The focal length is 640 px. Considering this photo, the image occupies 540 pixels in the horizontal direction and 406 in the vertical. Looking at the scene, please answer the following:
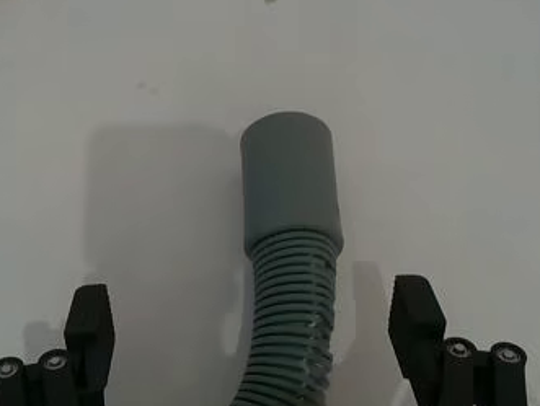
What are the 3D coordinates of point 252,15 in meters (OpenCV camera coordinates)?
(-0.006, -0.057, 0.200)

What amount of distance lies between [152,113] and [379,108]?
6.6cm

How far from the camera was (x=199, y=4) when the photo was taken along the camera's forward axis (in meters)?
0.20

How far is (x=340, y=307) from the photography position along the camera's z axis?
0.556 feet

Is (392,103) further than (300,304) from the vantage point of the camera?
Yes

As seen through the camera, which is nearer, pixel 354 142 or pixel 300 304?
pixel 300 304

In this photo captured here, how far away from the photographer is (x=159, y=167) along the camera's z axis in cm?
18.2

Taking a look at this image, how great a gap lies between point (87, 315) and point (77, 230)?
0.03 meters

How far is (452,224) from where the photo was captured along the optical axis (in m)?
0.18

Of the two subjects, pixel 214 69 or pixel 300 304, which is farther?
pixel 214 69

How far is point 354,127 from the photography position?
188 mm

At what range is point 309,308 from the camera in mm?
142

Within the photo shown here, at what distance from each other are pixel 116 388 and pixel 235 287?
0.04 meters

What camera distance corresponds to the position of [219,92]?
0.626 feet

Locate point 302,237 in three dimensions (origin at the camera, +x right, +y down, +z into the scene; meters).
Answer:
(0.007, 0.008, 0.148)

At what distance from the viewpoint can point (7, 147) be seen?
18.4 centimetres

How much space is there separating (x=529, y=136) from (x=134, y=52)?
11.7 centimetres

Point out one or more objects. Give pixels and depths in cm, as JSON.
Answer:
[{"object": "wide grey cuff", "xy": [291, 170], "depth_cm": 15.5}]
